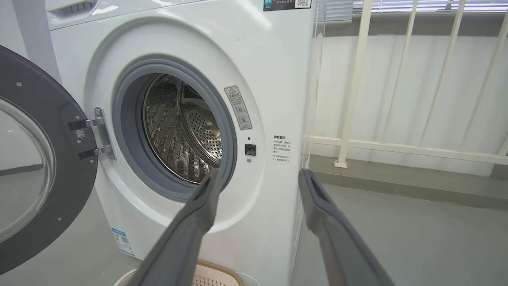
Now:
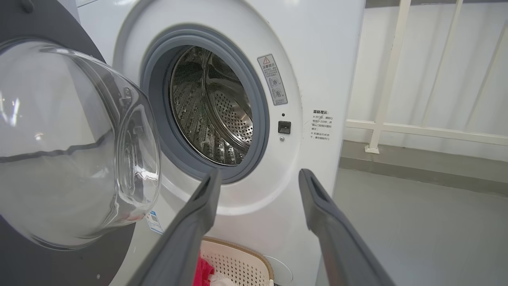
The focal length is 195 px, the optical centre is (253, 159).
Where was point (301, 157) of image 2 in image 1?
[266, 177]
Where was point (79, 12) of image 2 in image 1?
[52, 36]
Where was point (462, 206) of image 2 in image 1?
[420, 215]
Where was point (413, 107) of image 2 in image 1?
[375, 125]
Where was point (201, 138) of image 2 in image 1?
[175, 156]
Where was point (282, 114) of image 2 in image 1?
[248, 138]
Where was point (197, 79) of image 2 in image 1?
[172, 98]
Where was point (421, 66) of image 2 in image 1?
[380, 89]
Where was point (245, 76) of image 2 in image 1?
[213, 103]
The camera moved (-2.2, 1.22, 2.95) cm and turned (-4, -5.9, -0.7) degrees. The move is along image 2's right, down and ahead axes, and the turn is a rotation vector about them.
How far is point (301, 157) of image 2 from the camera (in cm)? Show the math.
Same point in image 1: (266, 177)
Lens distortion: small
With the camera's turn undone = (266, 177) rotated by (4, 5.9, 0.7) degrees = (286, 164)
Parallax in x = 286 − 301 = -15 px
Pixels from centre = 286 − 253 = 33 px
Depth = (focal length × move right − pixels from centre × move ahead) ÷ parallax = (195 × (-2.2) − 33 × 2.95) ÷ (-15) = (-429 − 97.35) ÷ (-15) = -526.35 ÷ (-15) = 35.1 cm
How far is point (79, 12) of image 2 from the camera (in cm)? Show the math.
Same point in image 1: (52, 36)
Lens distortion: too large to triangulate
Depth by eye ≈ 41.4 cm
